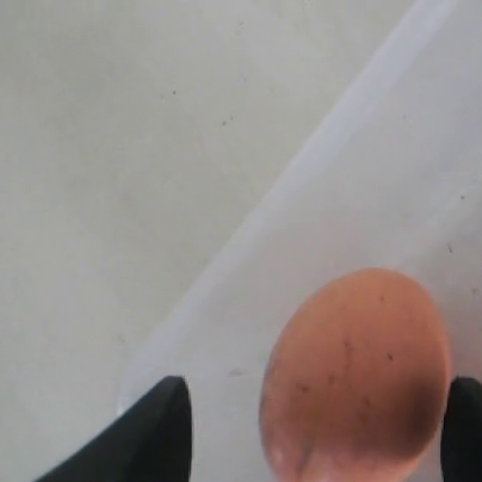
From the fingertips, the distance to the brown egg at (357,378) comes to 0.5 in.
